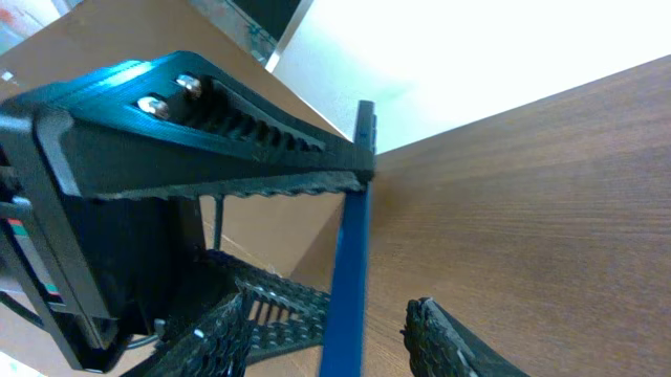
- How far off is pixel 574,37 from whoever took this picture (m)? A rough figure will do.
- 0.42 meters
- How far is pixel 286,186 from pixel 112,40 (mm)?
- 911 millimeters
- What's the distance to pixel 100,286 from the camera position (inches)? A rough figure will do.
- 4 inches
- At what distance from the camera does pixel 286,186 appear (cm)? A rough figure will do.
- 9 centimeters
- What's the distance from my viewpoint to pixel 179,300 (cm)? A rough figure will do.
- 15 centimeters
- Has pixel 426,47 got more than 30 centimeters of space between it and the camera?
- yes
